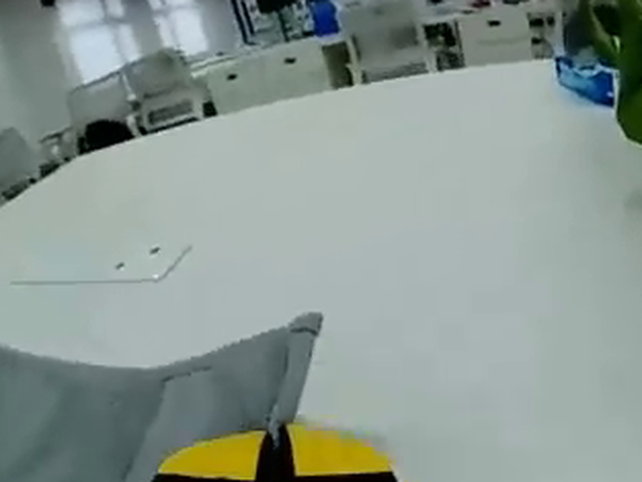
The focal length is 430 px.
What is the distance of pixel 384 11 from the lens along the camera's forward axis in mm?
2208

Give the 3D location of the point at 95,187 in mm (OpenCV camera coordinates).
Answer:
(-381, -92, 667)

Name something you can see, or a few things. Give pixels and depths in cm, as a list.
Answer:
- table (507, 230): 26.4 cm

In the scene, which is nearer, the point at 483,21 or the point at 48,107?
the point at 483,21

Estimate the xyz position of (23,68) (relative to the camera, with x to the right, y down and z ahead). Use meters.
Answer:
(-2.933, -1.763, 3.378)

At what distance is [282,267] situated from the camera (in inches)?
11.56

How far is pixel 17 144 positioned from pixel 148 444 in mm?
3610

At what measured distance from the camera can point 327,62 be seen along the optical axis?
238.1 cm

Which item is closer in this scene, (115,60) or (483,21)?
(483,21)

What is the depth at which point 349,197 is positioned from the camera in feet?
1.199

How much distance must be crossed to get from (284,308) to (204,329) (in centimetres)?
5.0

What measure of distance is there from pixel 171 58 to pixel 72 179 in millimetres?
2119

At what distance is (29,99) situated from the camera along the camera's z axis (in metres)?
3.455

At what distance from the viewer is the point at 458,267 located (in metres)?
0.247

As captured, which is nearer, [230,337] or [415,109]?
[230,337]

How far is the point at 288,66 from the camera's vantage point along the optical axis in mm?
2442

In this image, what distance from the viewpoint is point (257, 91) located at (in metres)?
2.555
